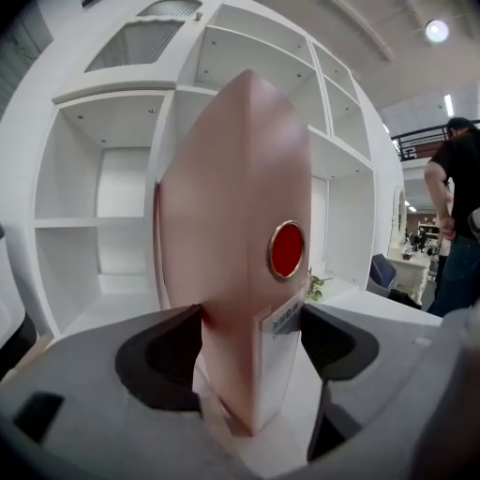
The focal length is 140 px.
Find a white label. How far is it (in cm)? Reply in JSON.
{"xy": [281, 322], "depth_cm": 6.1}
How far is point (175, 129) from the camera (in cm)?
26.5
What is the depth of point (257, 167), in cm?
4.5
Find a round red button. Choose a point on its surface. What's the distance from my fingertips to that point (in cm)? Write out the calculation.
Where the fingertips would meet: at (262, 302), depth ~ 11.0 cm
Round red button: at (288, 248), depth ~ 5.9 cm
Ahead = object depth - fingertip depth = 5.9 - 11.0 = -5.1 cm
Right of the fingertips ~ 0.7 cm
Down from the fingertips ~ -4.8 cm
Total distance = sqrt(ahead**2 + right**2 + down**2) = sqrt((-5.1)**2 + 0.7**2 + (-4.8)**2) = 7.0 cm
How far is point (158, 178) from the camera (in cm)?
19.8
